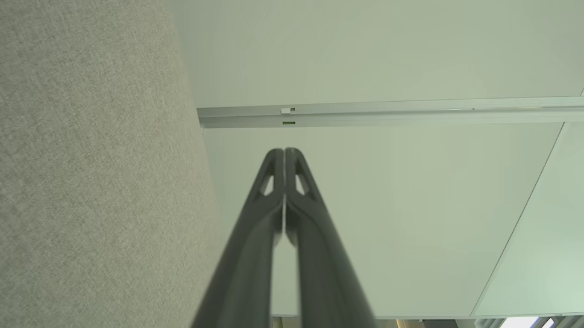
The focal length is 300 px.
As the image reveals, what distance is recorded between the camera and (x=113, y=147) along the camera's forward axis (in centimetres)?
22.1

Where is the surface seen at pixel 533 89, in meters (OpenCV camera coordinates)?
(0.599, -0.184, 0.731)

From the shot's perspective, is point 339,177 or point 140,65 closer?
point 140,65

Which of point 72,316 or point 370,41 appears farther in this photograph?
point 370,41

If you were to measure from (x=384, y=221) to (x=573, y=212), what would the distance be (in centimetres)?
60.6

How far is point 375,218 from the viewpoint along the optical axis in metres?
0.997

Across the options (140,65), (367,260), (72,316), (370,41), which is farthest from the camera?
(367,260)

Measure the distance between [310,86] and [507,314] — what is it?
1.310 m

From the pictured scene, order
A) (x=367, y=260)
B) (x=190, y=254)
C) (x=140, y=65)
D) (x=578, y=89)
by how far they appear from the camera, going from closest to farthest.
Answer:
(x=140, y=65)
(x=190, y=254)
(x=578, y=89)
(x=367, y=260)

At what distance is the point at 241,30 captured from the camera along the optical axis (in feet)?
2.140

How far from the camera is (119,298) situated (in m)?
0.233

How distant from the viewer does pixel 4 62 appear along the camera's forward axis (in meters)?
0.133

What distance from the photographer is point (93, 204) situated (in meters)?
0.201

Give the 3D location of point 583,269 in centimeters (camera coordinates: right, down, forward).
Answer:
(106.6, 39.0, 110.6)

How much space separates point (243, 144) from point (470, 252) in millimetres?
892

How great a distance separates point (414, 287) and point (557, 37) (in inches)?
37.64

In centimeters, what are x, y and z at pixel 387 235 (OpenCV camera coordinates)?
(32.7, 24.4, 104.2)

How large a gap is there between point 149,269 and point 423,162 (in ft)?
2.602

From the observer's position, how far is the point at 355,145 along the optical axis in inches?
33.00

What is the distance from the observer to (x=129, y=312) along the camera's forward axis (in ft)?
0.810

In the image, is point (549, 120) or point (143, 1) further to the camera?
point (549, 120)

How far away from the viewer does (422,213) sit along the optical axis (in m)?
0.982

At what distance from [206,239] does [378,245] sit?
0.778 meters
